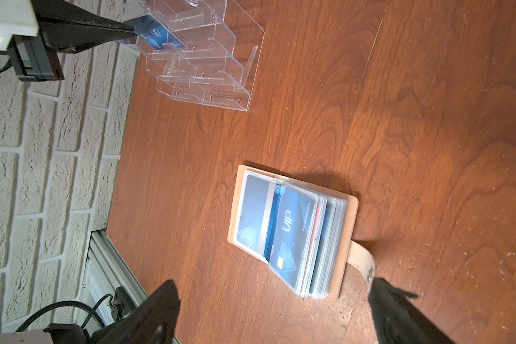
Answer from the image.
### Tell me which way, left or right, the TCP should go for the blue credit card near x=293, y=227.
right

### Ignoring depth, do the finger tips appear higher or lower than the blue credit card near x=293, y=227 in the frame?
lower

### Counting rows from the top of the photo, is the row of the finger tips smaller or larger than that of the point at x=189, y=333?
smaller

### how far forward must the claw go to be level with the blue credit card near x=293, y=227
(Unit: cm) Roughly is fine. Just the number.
11

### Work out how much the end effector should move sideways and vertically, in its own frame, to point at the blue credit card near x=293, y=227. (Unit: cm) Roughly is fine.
right: 2, then down: 6

